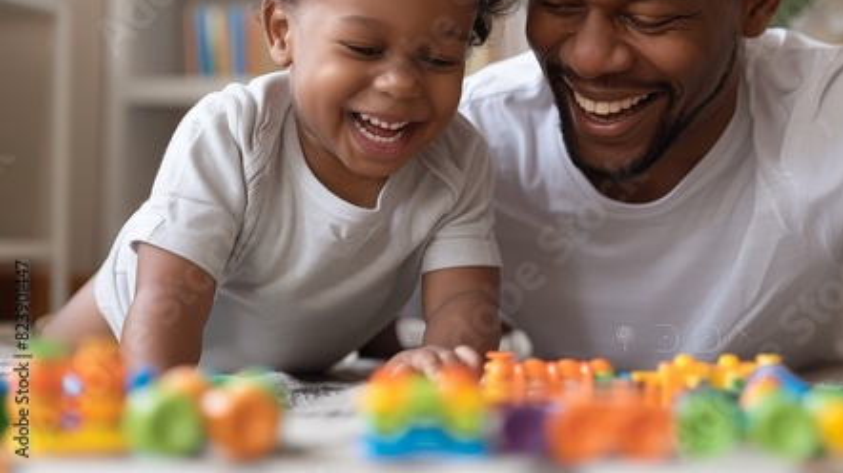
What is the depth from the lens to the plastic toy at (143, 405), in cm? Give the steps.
Edge pixels: (10, 396), (283, 401)
True size parallel to the image plane: about 12.8 cm
Size in the image = sqrt((283 - 10)^2 + (401 - 396)^2) = 273 px
Focal length: about 1290 px
Distance from the camera = focal length * true size / size in the image = 1290 * 12.8 / 273 = 60.5 cm
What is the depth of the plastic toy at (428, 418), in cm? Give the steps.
Edge pixels: (361, 413), (495, 414)
True size parallel to the image plane: about 6.2 cm
Size in the image = sqrt((495 - 361)^2 + (414 - 413)^2) = 134 px
Distance from the camera = focal length * true size / size in the image = 1290 * 6.2 / 134 = 59.7 cm
